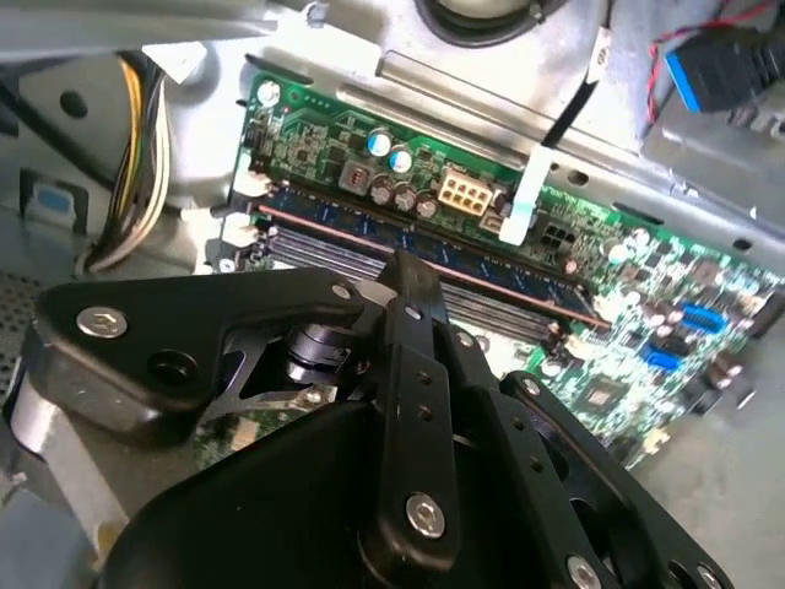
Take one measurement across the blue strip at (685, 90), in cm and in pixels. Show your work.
Physical size: about 2.1 cm
Opposite edges: (668, 53), (695, 112)
Apparent size = sqrt((695 - 668)^2 + (112 - 53)^2) = 65 px
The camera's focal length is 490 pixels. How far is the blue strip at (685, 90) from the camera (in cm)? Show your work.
Depth = focal length * physical size / apparent size = 490 * 2.1 / 65 = 15.8 cm
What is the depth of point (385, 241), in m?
0.172
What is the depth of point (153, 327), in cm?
7.3
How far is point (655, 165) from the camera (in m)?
0.200
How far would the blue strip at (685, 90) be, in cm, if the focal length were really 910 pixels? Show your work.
Depth = focal length * physical size / apparent size = 910 * 2.1 / 65 = 29.4 cm
